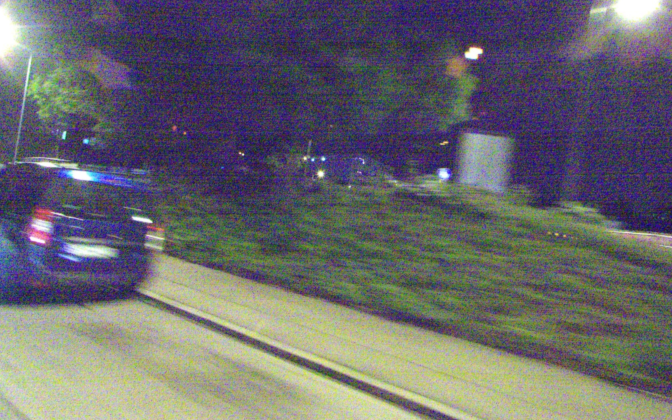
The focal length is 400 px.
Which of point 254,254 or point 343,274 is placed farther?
point 254,254

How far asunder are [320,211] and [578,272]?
6.87 meters

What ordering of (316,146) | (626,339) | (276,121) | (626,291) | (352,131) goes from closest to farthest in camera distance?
(626,339)
(626,291)
(276,121)
(352,131)
(316,146)

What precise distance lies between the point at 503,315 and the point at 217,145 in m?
31.3

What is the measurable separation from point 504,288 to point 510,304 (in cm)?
65

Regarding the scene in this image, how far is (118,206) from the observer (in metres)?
5.35

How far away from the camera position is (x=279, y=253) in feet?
32.0

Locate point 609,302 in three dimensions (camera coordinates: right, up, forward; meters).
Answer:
(4.48, -1.45, 6.43)

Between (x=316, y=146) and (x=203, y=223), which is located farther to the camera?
(x=316, y=146)

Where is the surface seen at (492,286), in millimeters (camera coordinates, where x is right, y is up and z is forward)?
(2829, -1321, 7113)

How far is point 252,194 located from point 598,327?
1049cm

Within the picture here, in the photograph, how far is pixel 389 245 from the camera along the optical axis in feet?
29.9

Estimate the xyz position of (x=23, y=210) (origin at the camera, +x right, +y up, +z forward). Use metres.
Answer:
(-3.72, -0.01, 4.74)

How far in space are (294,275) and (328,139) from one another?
18.8 feet

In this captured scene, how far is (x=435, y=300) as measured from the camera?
6773mm

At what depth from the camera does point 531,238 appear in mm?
8726

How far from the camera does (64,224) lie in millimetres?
4834

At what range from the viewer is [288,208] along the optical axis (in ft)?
36.5

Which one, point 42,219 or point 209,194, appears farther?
point 209,194

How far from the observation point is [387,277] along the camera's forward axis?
7904mm

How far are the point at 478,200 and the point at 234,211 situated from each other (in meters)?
7.11

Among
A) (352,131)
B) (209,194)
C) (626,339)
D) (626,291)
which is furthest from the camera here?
(209,194)

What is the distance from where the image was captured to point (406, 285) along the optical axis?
7741mm
